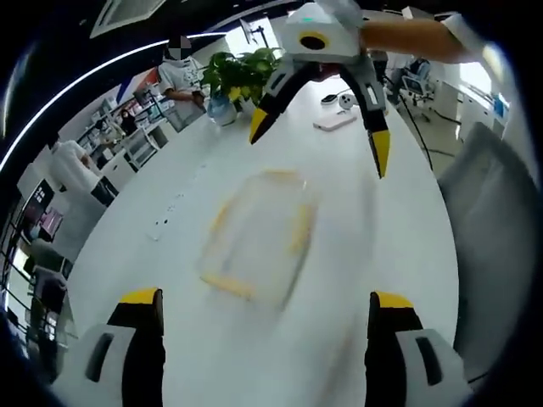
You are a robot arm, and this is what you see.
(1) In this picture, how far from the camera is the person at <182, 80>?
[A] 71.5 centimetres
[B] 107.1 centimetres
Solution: B
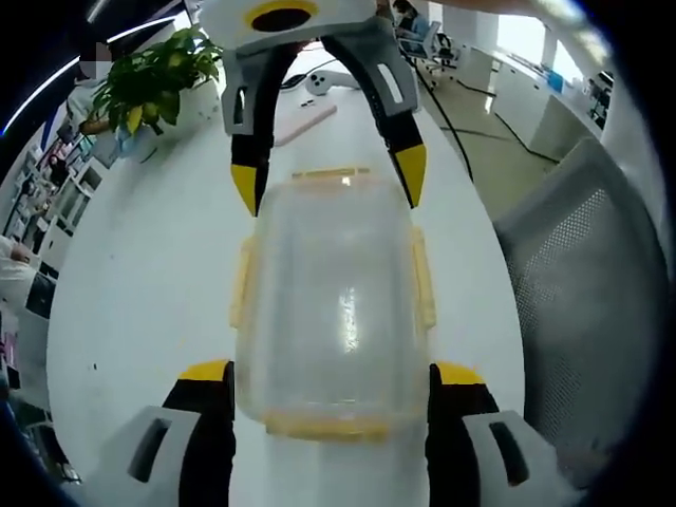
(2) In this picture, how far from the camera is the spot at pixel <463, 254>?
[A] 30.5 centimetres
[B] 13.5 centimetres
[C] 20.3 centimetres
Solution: C
